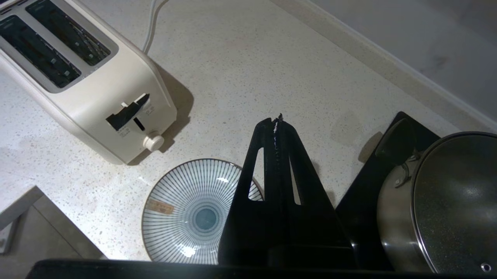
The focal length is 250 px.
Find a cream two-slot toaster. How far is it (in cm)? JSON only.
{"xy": [84, 79], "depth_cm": 28.1}
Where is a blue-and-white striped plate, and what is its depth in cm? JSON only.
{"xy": [186, 212], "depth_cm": 38.9}
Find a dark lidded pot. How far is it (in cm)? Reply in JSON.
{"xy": [446, 202], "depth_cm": 37.1}
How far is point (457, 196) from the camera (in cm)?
37.5
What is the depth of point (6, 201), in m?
0.375
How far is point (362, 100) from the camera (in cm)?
51.1
